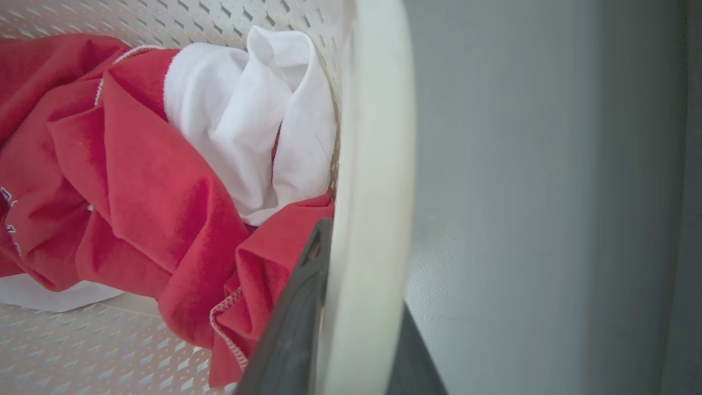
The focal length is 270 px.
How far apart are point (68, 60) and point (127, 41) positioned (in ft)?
0.113

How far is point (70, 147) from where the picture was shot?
0.130 m

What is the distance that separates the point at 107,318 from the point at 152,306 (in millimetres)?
28

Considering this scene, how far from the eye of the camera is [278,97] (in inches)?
5.95

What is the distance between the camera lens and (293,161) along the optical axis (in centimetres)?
15.6

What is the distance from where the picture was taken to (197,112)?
139 mm

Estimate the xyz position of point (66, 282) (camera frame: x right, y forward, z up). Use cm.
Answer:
(-18.0, 15.7, -5.3)

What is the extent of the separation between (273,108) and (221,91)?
0.027m

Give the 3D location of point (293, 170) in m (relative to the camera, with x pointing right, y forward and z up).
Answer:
(-0.033, 0.158, 0.015)

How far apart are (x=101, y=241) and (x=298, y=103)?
0.449 feet

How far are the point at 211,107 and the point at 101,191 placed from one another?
7.2cm

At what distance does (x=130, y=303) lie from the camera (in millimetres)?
188

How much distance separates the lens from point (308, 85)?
0.142 m

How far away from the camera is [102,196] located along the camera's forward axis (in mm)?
135

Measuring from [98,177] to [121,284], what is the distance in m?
0.063

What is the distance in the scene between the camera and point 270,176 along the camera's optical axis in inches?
6.42

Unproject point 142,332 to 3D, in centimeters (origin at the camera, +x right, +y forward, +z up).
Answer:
(-14.1, 16.9, -9.0)

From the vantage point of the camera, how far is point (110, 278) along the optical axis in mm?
148
